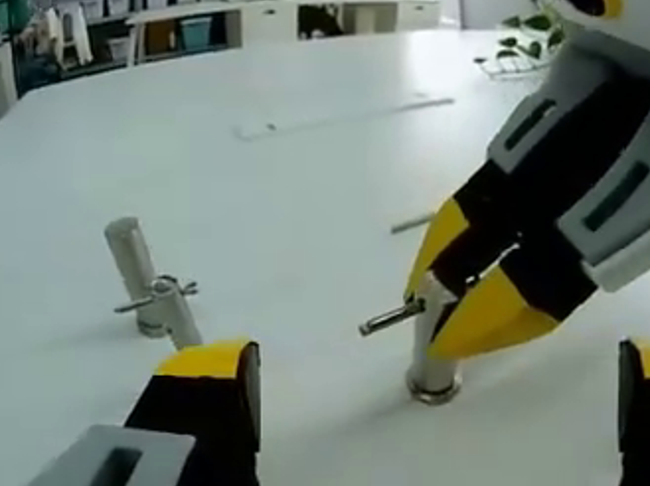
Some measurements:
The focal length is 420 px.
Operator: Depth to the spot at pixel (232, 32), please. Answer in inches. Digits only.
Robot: 116.8
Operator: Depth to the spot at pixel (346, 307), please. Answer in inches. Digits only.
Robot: 9.3
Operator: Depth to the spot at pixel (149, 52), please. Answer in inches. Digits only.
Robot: 162.6
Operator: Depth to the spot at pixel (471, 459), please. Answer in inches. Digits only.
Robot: 6.0
